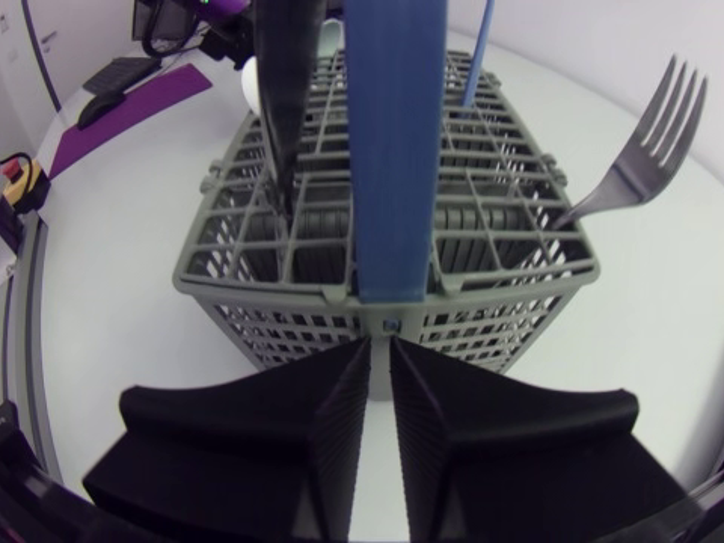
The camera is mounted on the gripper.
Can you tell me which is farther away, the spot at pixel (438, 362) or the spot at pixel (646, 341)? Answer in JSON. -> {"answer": "spot at pixel (646, 341)"}
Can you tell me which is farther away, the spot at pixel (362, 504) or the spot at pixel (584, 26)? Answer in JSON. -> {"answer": "spot at pixel (584, 26)"}
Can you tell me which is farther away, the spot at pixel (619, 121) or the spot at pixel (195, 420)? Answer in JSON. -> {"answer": "spot at pixel (619, 121)"}
